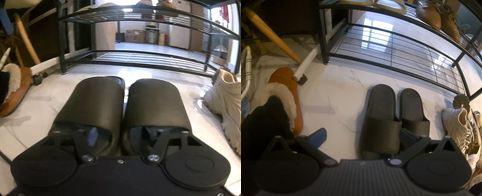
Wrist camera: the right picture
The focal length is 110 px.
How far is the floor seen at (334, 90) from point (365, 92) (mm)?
~110 mm
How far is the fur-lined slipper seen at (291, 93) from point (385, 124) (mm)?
~280 mm
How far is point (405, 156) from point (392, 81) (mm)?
~403 mm
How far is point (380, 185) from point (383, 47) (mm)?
~596 mm
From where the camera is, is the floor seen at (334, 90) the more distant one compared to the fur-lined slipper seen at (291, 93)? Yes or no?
yes
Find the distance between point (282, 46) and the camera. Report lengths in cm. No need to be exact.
~29 cm
